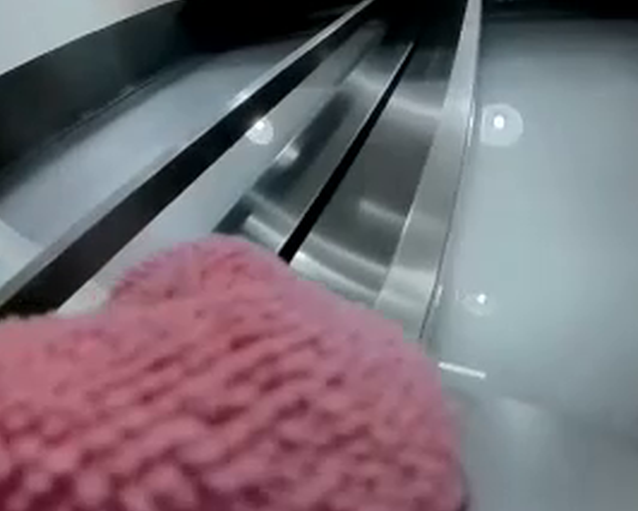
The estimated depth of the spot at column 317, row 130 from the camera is 0.456 m.
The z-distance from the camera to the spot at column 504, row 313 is 0.255 m.
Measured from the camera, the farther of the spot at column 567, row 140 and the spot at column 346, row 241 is the spot at column 567, row 140.
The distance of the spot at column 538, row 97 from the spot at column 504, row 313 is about 0.362 m.
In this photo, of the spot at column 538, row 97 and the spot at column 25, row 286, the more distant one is the spot at column 538, row 97.
